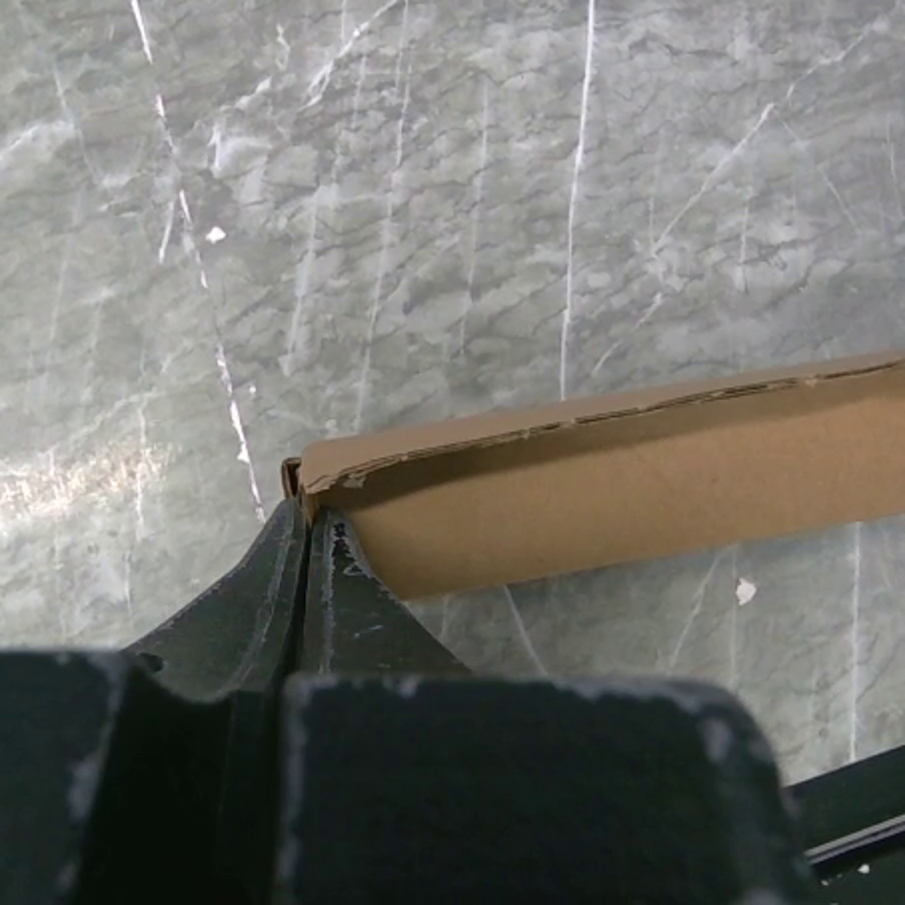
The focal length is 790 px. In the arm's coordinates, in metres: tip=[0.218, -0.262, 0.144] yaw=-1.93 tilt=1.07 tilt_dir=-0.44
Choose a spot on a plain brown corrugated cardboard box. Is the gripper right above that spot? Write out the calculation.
Plain brown corrugated cardboard box: at (580, 484)
Where the gripper would land: (273, 548)
Error right in the picture ≈ 0.050 m
Error up in the picture ≈ 0.008 m
Picture right, in the arm's axes = (cos(yaw), sin(yaw)) = (cos(-1.93), sin(-1.93)) = (-0.352, -0.936)
Picture up, in the arm's axes = (-sin(yaw), cos(yaw)) = (0.936, -0.352)
Move = error right * picture right + error up * picture up = 0.050 * (-0.352, -0.936) + 0.008 * (0.936, -0.352) = (-0.010, -0.050) m
Target = tip + move = (0.218, -0.262) + (-0.010, -0.050) = (0.208, -0.312) m
Distance to move = sqrt((-0.010)^2 + (-0.050)^2) = 0.051 m
Lined up (within 0.02 m)? 0.051 >= 0.02, so no
